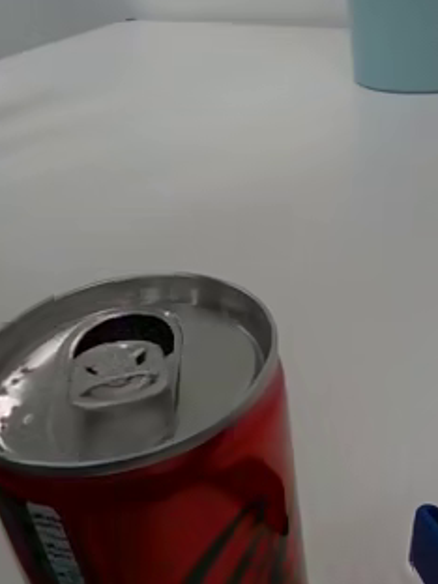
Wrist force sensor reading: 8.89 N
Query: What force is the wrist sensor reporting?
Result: The wrist sensor is reporting a force of 8.89 N.
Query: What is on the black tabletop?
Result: The surface is white or light grey, not black; a drink can is on it.
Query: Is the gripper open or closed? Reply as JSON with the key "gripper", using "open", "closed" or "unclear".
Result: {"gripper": "unclear"}
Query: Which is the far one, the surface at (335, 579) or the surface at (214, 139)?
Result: Looks like the surface at (214, 139).
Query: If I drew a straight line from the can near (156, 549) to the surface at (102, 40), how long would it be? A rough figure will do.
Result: About 96 centimeters, straight-line.
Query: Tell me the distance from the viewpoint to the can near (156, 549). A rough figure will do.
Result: I'd say 10 centimeters.
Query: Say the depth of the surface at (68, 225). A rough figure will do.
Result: The depth is 44 centimeters.
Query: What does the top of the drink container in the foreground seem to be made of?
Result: Shiny metal, likely aluminum
